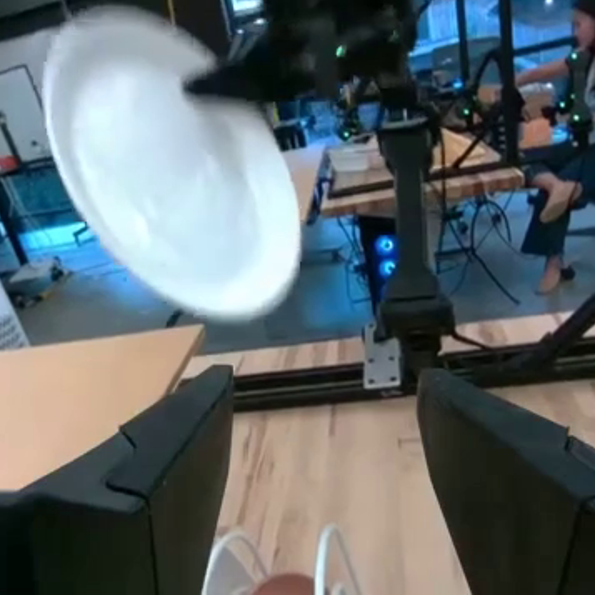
breadth of the white plate seen at (167, 159) - 9.3 inches
sensor-to-white plate seen at (167, 159) distance - 16.5 inches
